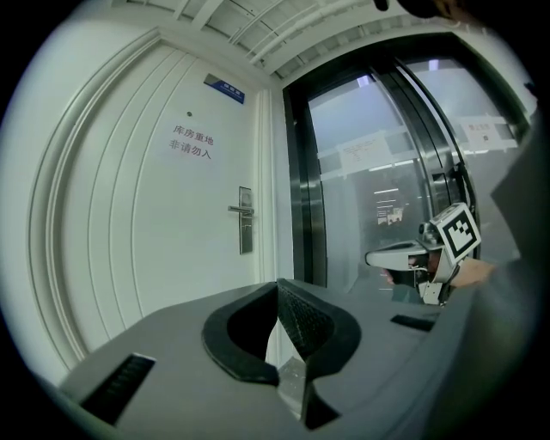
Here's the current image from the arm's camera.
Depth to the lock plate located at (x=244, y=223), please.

around 62.9 cm

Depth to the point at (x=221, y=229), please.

around 54.0 cm

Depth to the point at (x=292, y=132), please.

around 100.0 cm

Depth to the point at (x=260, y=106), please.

around 79.4 cm

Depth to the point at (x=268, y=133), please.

around 79.3 cm

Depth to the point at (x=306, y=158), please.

around 101.7 cm

